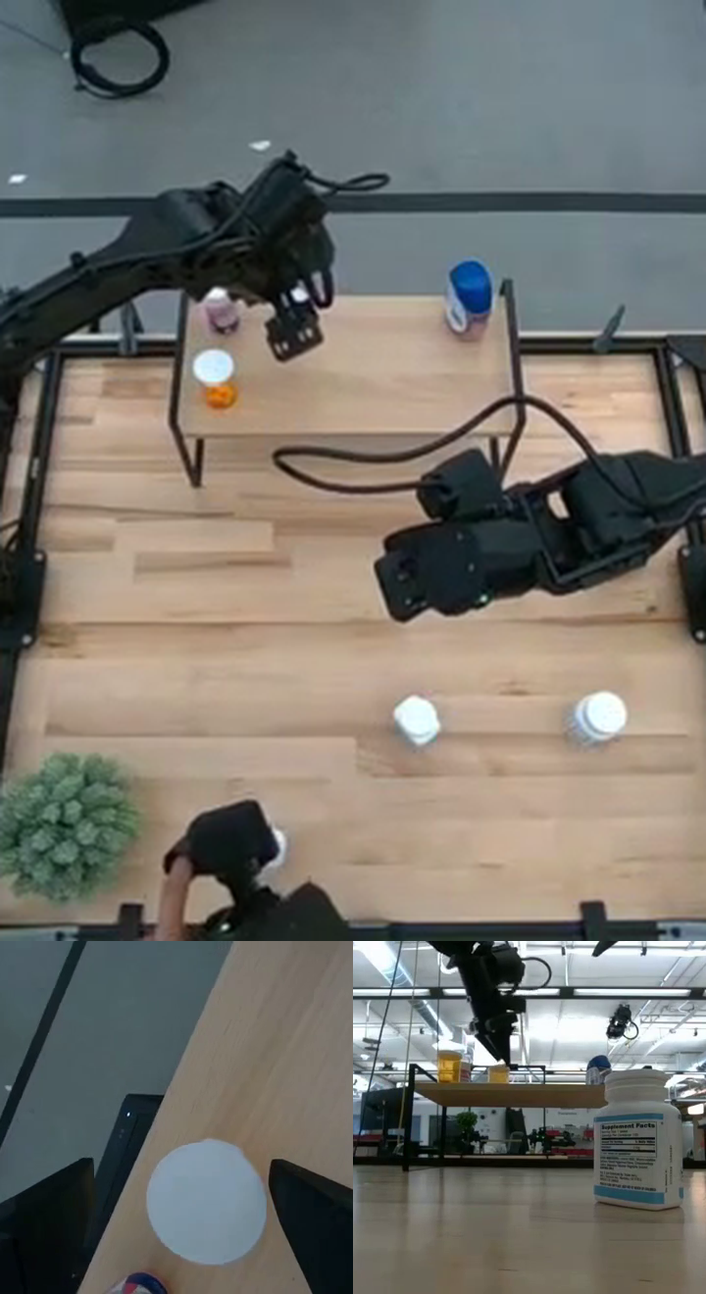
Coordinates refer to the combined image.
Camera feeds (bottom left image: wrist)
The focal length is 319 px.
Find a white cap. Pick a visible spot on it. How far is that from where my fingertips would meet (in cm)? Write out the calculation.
Where the fingertips would meet: pixel (188, 1176), depth ≈ 11.0 cm
White cap: pixel (207, 1201), depth ≈ 11.3 cm
Forward = object depth − fingertip depth = 11.3 − 11.0 = 0.3 cm
Right of the fingertips ≈ 0.7 cm
Down from the fingertips ≈ 1.0 cm
Total distance = √(forward² + right² + down²) = √(0.3² + 0.7² + 1.0²) = 1.3 cm
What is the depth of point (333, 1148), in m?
0.16
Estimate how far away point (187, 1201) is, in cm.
11.5
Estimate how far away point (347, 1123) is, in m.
0.16
